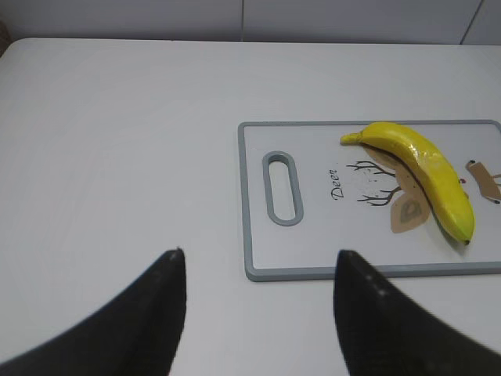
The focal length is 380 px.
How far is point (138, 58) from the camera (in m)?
0.63
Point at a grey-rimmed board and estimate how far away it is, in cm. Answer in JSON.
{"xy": [296, 250], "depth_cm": 39.7}
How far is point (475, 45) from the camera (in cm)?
67.9
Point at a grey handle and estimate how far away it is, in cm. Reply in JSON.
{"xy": [272, 157], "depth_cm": 48.4}
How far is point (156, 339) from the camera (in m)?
0.09
